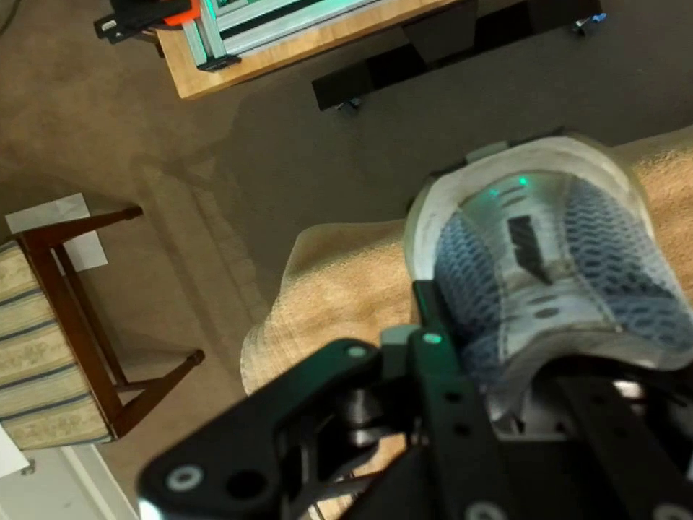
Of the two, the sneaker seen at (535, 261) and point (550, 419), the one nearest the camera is point (550, 419).
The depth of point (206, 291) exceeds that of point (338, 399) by 56 inches.
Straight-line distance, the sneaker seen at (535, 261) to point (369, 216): 49 inches.
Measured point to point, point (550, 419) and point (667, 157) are 20 inches apart.
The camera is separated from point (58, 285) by 45 inches.
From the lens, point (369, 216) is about 54 inches away.
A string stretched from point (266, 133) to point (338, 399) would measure 52 inches.
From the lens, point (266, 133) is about 54 inches away.
